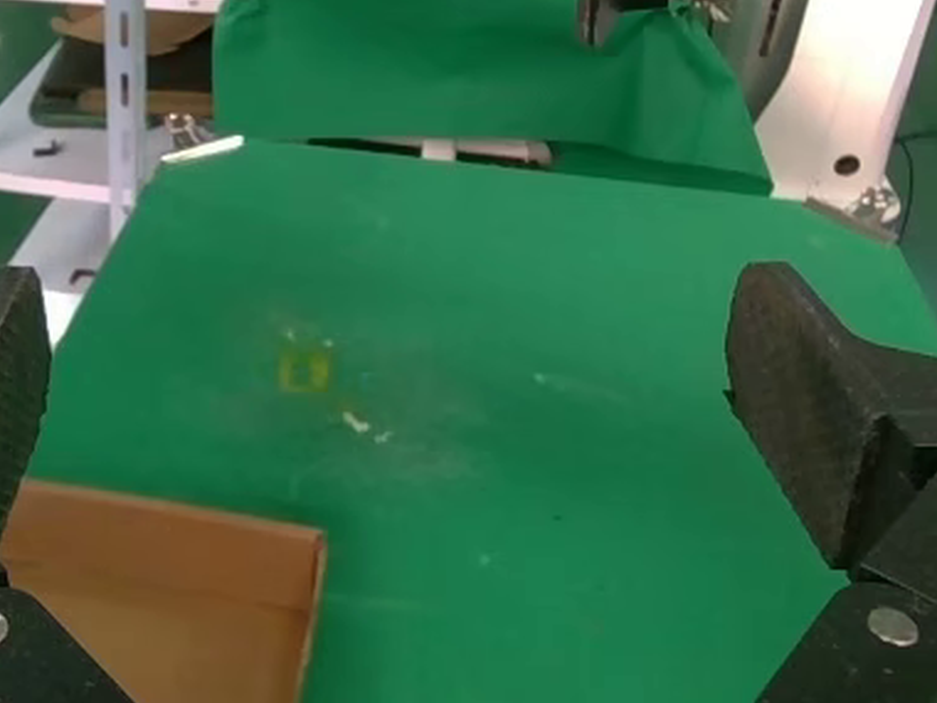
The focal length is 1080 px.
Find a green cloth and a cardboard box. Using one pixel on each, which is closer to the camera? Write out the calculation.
Green cloth: pixel (398, 30), depth ≈ 136.4 cm
Cardboard box: pixel (181, 585), depth ≈ 53.8 cm
Comparison: 53.8 < 136.4
Closer to the camera: cardboard box
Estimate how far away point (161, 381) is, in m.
0.668
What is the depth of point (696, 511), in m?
0.600
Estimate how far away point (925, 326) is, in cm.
74.6
